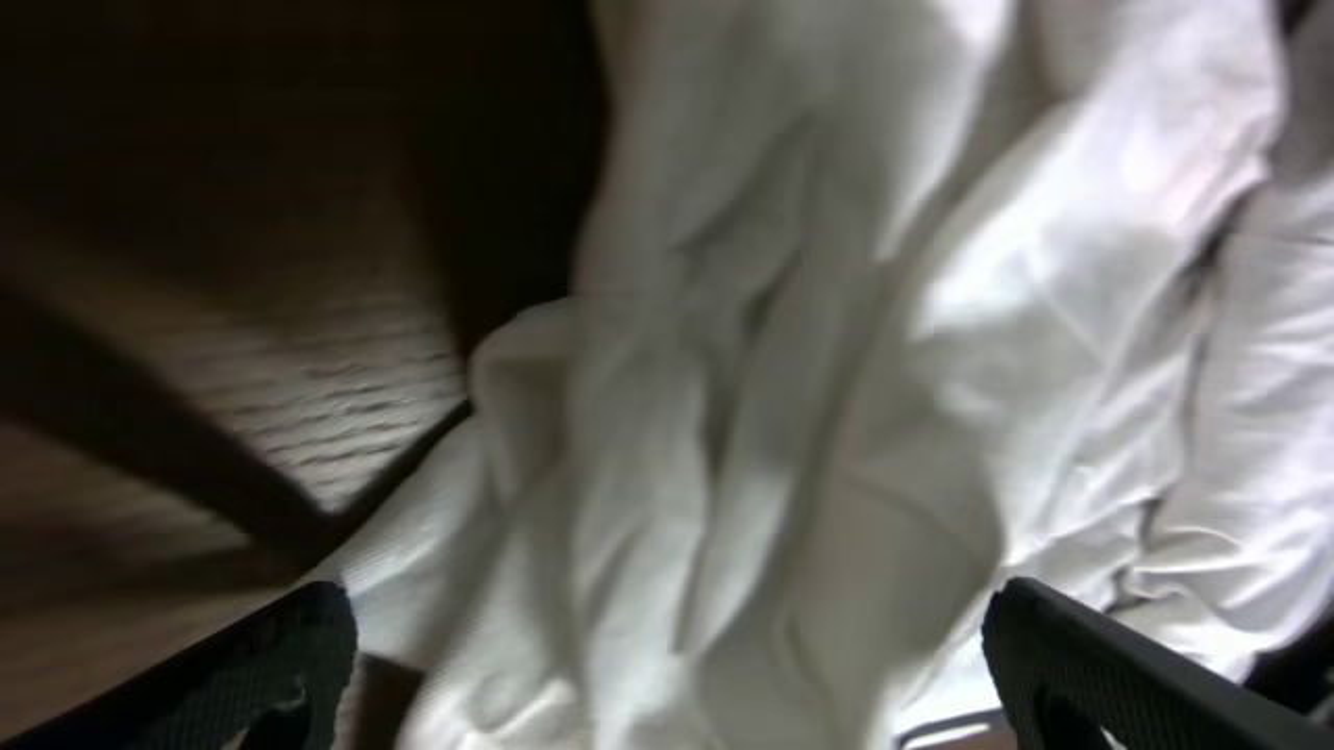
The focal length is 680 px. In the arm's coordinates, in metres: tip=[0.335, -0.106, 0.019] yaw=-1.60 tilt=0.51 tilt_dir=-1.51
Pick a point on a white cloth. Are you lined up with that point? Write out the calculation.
White cloth: pixel (830, 419)
Where the gripper would land: (664, 616)
Gap right in the picture ≈ 0.025 m
Gap up in the picture ≈ 0.025 m
Picture right, in the arm's axes = (cos(yaw), sin(yaw)) = (cos(-1.60), sin(-1.60)) = (-0.029, -1.000)
Picture up, in the arm's axes = (-sin(yaw), cos(yaw)) = (1.000, -0.029)
Move = gap right × picture right + gap up × picture up = 0.025 × (-0.029, -1.000) + 0.025 × (1.000, -0.029) = (0.024, -0.026) m
Target = tip + move = (0.335, -0.106) + (0.024, -0.026) = (0.359, -0.132) m
Distance to move = √(0.024² + (-0.026)²) = 0.035 m
Lined up (within 0.02 m)? 0.035 ≥ 0.02, so no
